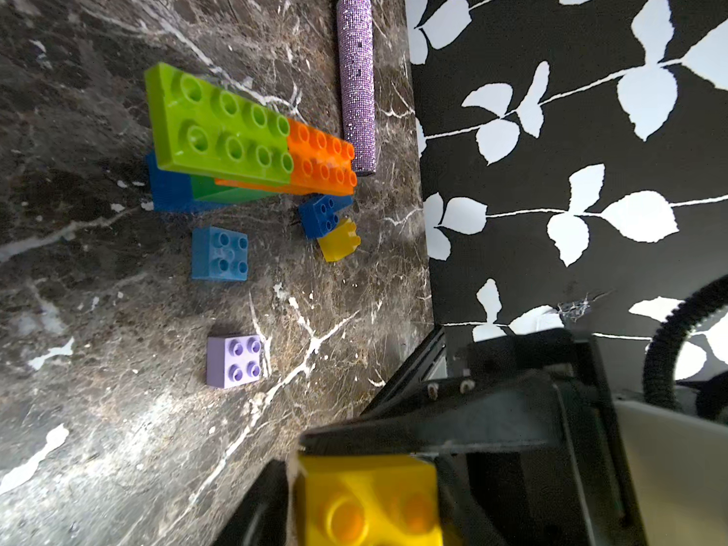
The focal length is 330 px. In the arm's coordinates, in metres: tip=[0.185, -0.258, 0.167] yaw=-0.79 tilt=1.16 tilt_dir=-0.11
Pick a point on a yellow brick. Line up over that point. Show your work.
Yellow brick: pixel (368, 512)
Going straight down, the gripper lands at: (91, 411)
Offset right in the image ≈ -0.015 m (measured parallel to the ground, though from here the point appears right of the landing spot)
Offset up in the image ≈ -0.001 m
Image right, in the arm's axes = (cos(yaw), sin(yaw)) = (cos(-0.79), sin(-0.79)) = (0.704, -0.710)
Image up, in the arm's axes = (-sin(yaw), cos(yaw)) = (0.710, 0.704)
Move = offset right * image right + offset up * image up = -0.015 * (0.704, -0.710) + (-0.001) * (0.710, 0.704) = (-0.011, 0.010) m
Target = tip + move = (0.185, -0.258) + (-0.011, 0.010) = (0.174, -0.248) m
Length of the move = sqrt((-0.011)^2 + 0.010^2) = 0.015 m
Already lined up (within 0.02 m)? 0.015 < 0.02, so yes
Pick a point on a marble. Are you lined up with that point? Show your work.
Marble: pixel (41, 304)
Going straight down, the gripper lands at: (91, 411)
Offset right in the image ≈ -0.025 m
Offset up in the image ≈ 0.050 m
Image right, in the arm's axes = (cos(yaw), sin(yaw)) = (cos(-0.79), sin(-0.79)) = (0.704, -0.710)
Image up, in the arm's axes = (-sin(yaw), cos(yaw)) = (0.710, 0.704)
Move = offset right * image right + offset up * image up = -0.025 * (0.704, -0.710) + 0.050 * (0.710, 0.704) = (0.018, 0.053) m
Target = tip + move = (0.185, -0.258) + (0.018, 0.053) = (0.203, -0.205) m
Length of the move = sqrt(0.018^2 + 0.053^2) = 0.056 m
Lined up (within 0.02 m)? 0.056 >= 0.02, so no
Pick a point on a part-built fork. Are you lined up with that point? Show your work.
Part-built fork: pixel (246, 137)
Going straight down, the gripper lands at: (91, 411)
Offset right in the image ≈ 0.003 m
Offset up in the image ≈ 0.115 m
Image right, in the arm's axes = (cos(yaw), sin(yaw)) = (cos(-0.79), sin(-0.79)) = (0.704, -0.710)
Image up, in the arm's axes = (-sin(yaw), cos(yaw)) = (0.710, 0.704)
Move = offset right * image right + offset up * image up = 0.003 * (0.704, -0.710) + 0.115 * (0.710, 0.704) = (0.084, 0.079) m
Target = tip + move = (0.185, -0.258) + (0.084, 0.079) = (0.269, -0.179) m
Length of the move = sqrt(0.084^2 + 0.079^2) = 0.115 m
Lined up (within 0.02 m)? 0.115 >= 0.02, so no
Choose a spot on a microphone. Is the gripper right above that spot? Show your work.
Microphone: pixel (356, 76)
Going straight down, the gripper lands at: (91, 411)
Offset right in the image ≈ 0.211 m
Offset up in the image ≈ 0.311 m
Image right, in the arm's axes = (cos(yaw), sin(yaw)) = (cos(-0.79), sin(-0.79)) = (0.704, -0.710)
Image up, in the arm's axes = (-sin(yaw), cos(yaw)) = (0.710, 0.704)
Move = offset right * image right + offset up * image up = 0.211 * (0.704, -0.710) + 0.311 * (0.710, 0.704) = (0.369, 0.069) m
Target = tip + move = (0.185, -0.258) + (0.369, 0.069) = (0.554, -0.189) m
Length of the move = sqrt(0.369^2 + 0.069^2) = 0.375 m
Lined up (within 0.02 m)? 0.375 >= 0.02, so no
